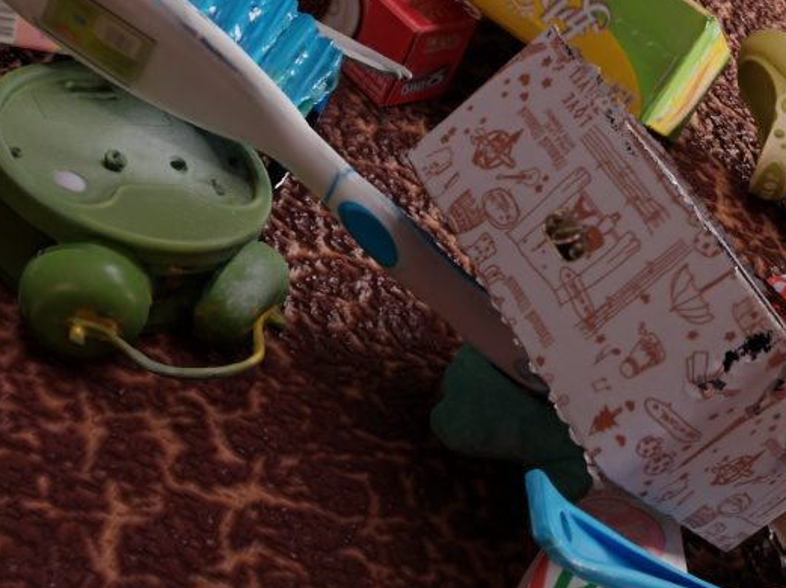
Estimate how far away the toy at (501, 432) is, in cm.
60.5
